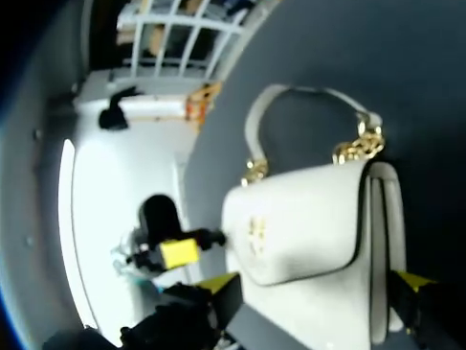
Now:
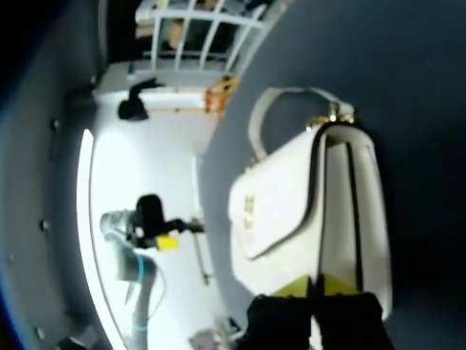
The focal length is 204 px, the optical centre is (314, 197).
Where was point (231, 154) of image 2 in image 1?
[223, 146]
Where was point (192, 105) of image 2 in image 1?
[173, 114]
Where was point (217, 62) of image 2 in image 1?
[197, 70]
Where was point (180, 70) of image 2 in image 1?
[160, 78]
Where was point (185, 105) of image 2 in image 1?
[165, 114]
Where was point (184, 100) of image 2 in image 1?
[164, 108]
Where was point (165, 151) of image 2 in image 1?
[146, 162]
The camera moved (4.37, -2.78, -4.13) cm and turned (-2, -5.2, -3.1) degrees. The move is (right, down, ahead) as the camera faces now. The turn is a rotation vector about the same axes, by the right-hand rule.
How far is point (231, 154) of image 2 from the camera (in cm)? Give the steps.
Same point in image 1: (223, 146)
Lens distortion: too large to triangulate
Estimated depth ~ 42.5 cm
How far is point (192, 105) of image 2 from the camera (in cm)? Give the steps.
Same point in image 1: (173, 114)
Lens distortion: too large to triangulate
Estimated depth ~ 257.2 cm
